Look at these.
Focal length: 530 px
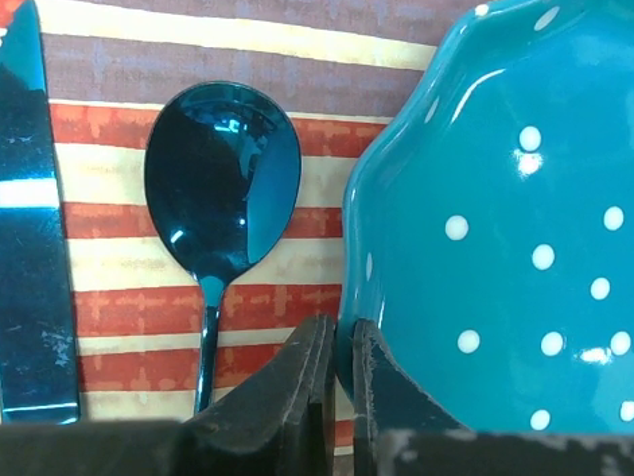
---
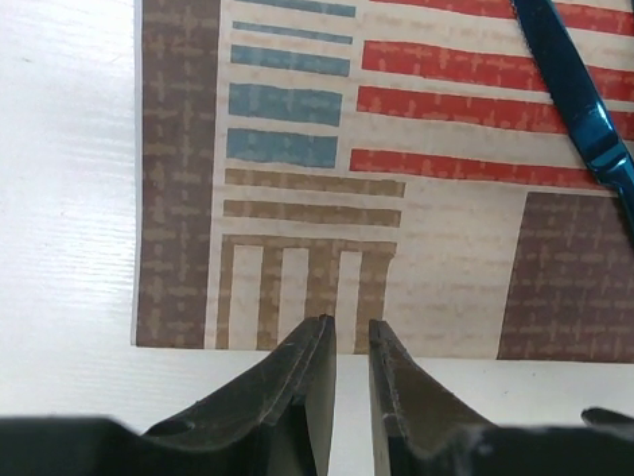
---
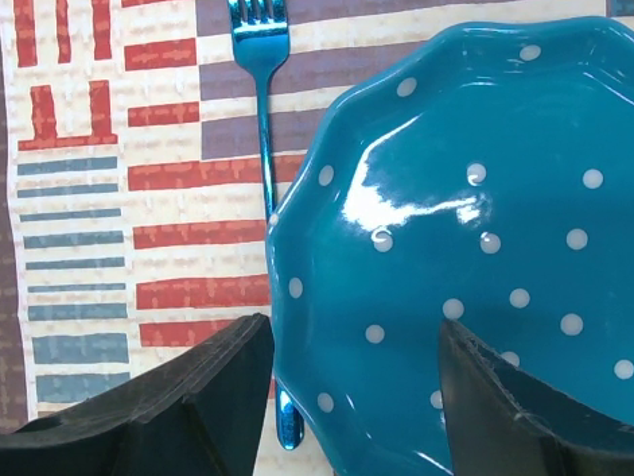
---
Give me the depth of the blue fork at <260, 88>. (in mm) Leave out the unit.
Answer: 222
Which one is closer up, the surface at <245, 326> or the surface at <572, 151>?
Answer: surface at <245, 326>
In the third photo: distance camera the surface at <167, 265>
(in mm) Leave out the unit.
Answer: 233
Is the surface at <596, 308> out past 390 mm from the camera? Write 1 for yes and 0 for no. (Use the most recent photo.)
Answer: 0
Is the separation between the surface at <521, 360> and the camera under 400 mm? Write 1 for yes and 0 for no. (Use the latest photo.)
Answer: 1
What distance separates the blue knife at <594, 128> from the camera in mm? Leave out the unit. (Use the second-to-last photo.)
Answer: 228
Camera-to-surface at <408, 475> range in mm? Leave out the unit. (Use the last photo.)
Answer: 195
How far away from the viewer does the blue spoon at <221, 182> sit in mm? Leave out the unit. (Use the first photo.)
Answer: 141
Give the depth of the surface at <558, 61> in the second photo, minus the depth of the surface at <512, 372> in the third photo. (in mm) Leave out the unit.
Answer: 124
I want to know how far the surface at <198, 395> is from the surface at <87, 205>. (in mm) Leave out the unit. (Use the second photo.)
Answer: 100
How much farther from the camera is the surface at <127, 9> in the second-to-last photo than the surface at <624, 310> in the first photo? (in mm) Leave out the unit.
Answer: 34
